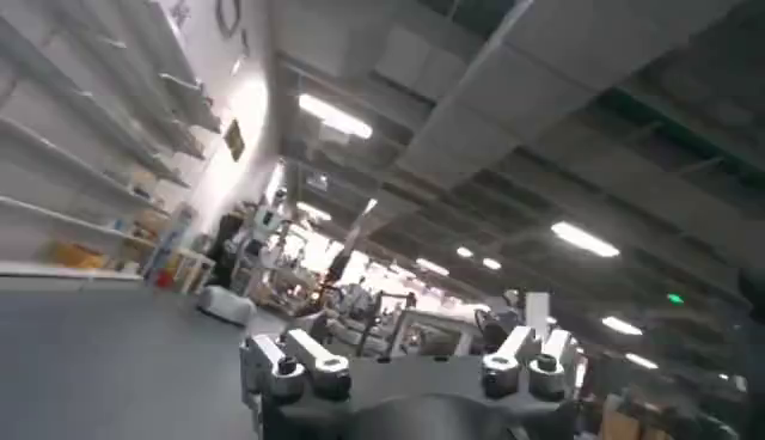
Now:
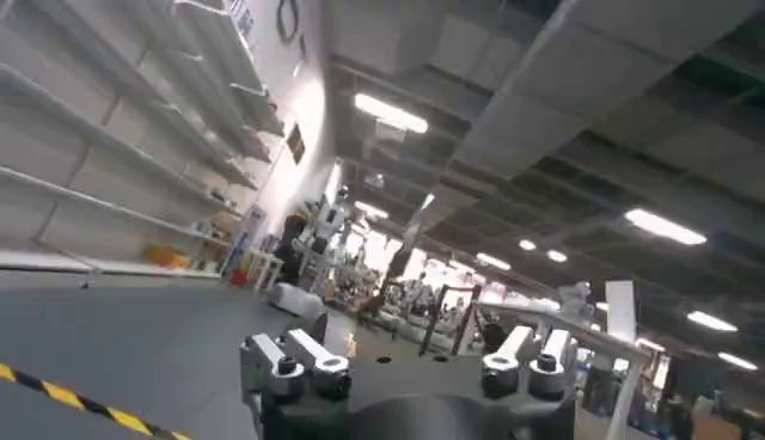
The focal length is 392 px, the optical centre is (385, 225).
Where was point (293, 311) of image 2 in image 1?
[223, 316]
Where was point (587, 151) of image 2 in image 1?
[520, 166]
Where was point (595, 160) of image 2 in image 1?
[527, 175]
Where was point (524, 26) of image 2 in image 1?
[466, 43]
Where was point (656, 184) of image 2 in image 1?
[580, 201]
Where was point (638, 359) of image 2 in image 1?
hidden
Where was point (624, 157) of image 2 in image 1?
[553, 173]
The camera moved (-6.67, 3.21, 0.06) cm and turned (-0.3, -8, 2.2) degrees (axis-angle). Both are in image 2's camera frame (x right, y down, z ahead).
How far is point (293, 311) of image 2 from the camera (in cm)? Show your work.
Same point in image 1: (223, 316)
Lens distortion: small
Without the rotation = (223, 316) rotated by (0.3, 8, -2.2) degrees = (287, 315)
Disparity in x = 287 − 293 = -6 px, too small to triangulate
Depth by eye ≈ 322.4 cm
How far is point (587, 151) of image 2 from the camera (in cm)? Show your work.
Same point in image 1: (520, 166)
Lens distortion: small
Without the rotation = (520, 166) rotated by (0.3, 8, -2.2) degrees = (582, 154)
Disparity in x = 582 − 587 = -5 px, too small to triangulate
Depth by eye ≈ 428.0 cm
